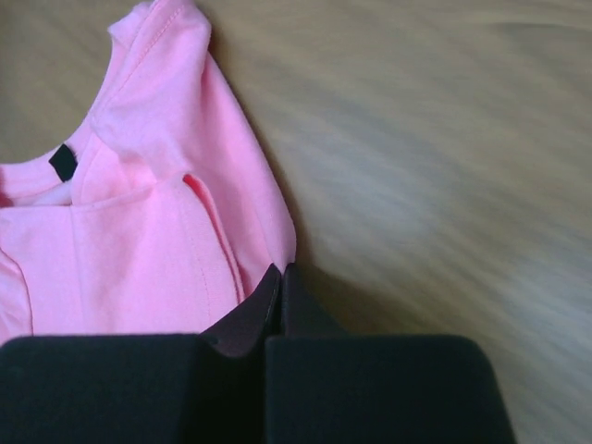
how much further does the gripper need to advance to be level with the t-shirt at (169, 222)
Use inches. Something like 1.1 inches.
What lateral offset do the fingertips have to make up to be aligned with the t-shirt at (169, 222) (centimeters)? Roughly 5.4 centimeters to the left for the t-shirt at (169, 222).
